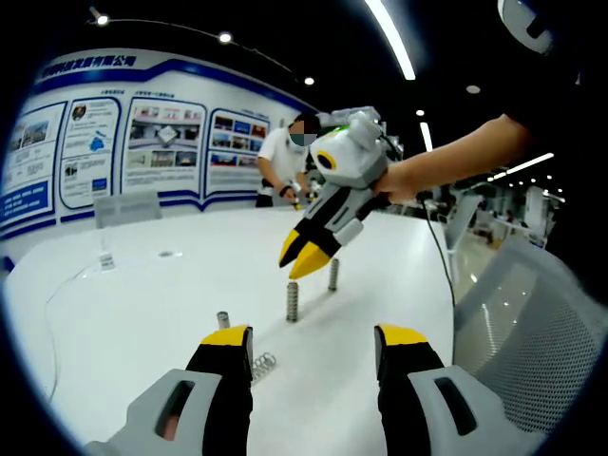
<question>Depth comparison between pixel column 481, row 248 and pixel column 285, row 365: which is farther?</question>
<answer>pixel column 481, row 248</answer>
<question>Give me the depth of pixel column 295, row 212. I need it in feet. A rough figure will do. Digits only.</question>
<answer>4</answer>
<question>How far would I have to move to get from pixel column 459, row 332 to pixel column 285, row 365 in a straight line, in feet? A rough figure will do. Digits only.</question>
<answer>1</answer>
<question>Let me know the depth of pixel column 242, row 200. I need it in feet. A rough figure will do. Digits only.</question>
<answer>8</answer>
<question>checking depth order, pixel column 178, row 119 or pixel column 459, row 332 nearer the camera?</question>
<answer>pixel column 459, row 332</answer>
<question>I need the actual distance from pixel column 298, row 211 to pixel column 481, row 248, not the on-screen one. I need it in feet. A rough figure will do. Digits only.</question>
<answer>15</answer>
